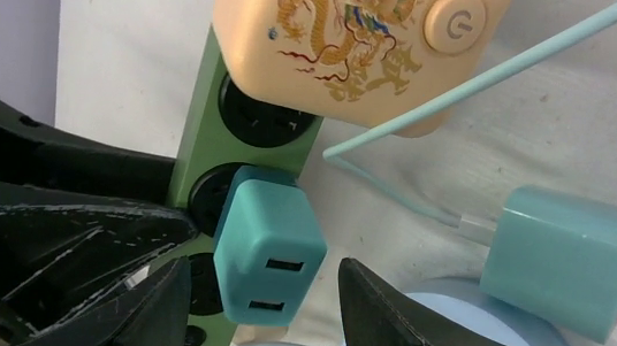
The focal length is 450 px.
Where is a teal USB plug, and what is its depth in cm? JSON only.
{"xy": [271, 241], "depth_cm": 13.4}
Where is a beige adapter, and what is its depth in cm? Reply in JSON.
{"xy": [347, 25], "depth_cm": 10.4}
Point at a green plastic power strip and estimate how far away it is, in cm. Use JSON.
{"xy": [208, 146], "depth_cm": 16.2}
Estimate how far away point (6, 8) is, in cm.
50.0
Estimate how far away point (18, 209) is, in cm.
15.9
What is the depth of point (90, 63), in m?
0.461
